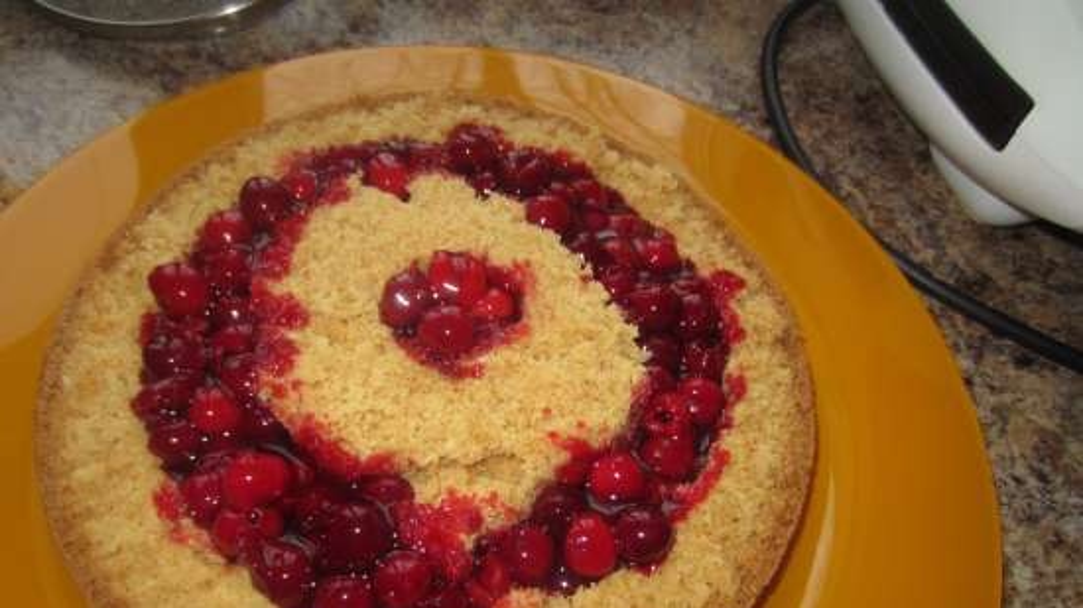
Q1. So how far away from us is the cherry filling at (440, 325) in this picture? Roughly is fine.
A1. ~47 centimeters

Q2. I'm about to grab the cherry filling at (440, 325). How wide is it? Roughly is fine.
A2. ~18 centimeters

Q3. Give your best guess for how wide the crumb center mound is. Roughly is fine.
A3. ~11 centimeters

